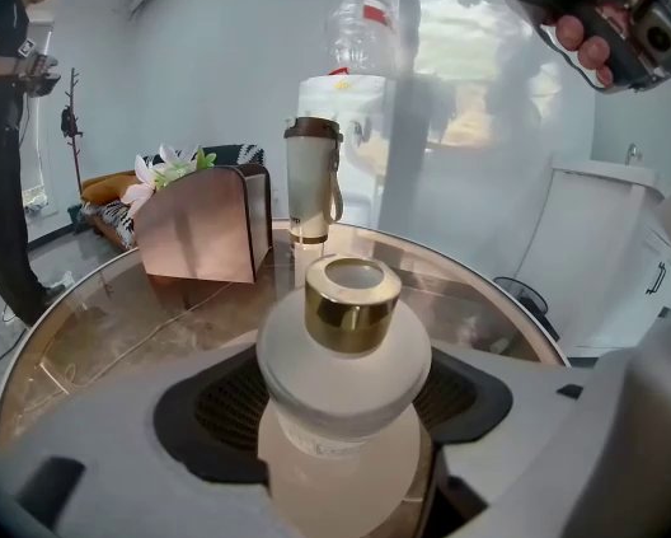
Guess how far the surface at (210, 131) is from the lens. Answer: 0.933 meters
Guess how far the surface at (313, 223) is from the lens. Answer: 0.293 meters
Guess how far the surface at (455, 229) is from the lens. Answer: 0.784 meters
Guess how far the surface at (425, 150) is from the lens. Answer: 0.673 meters
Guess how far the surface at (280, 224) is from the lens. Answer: 0.414 meters
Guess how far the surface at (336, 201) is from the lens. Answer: 0.285 meters
